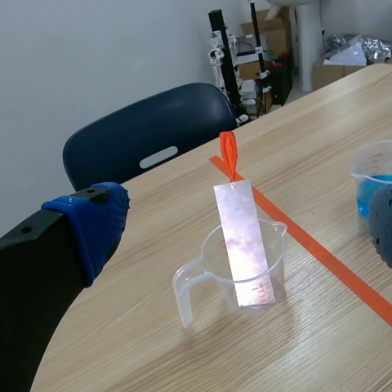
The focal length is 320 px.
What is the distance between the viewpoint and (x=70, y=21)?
1.194m

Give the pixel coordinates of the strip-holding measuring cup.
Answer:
[206, 277]

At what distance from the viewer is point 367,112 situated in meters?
0.648

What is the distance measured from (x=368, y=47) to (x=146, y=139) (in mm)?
1926

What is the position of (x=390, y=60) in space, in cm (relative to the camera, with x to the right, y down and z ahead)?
(126.2, -87.8, 199.6)

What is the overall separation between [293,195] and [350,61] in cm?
201.4

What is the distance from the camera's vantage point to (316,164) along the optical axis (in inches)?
22.20

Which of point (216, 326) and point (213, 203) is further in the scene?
point (213, 203)

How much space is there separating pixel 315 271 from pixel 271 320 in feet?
0.287

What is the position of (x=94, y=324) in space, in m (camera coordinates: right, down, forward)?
(-0.135, 0.171, 0.433)

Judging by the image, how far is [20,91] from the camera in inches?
41.99

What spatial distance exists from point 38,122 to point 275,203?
0.947 meters

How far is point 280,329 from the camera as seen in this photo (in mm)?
355

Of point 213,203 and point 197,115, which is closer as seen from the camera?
point 213,203

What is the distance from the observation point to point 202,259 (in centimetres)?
35.5

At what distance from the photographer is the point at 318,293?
0.375 meters

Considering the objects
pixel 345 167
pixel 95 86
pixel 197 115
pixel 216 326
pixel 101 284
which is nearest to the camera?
pixel 216 326

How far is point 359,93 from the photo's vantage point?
28.33 inches
